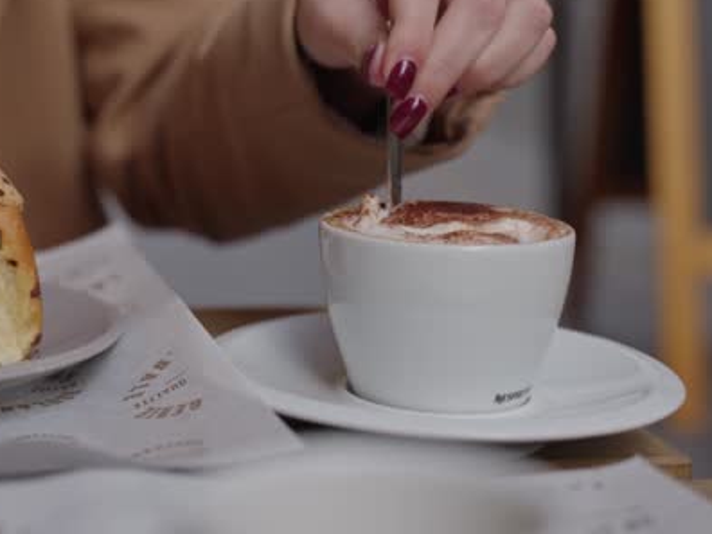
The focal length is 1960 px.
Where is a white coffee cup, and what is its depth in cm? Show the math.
Position in the image: (443, 317)
Edge pixels: (328, 311), (556, 322)
Size in pixels = sqrt((556 - 328)^2 + (322 - 311)^2) = 228 px
Actual size ≈ 8.0 cm
Depth = focal length * actual size / size in pixels = 1960 * 8.0 / 228 = 68.8 cm
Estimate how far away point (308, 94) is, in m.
0.945
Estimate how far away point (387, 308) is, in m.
0.693
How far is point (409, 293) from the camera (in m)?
0.688
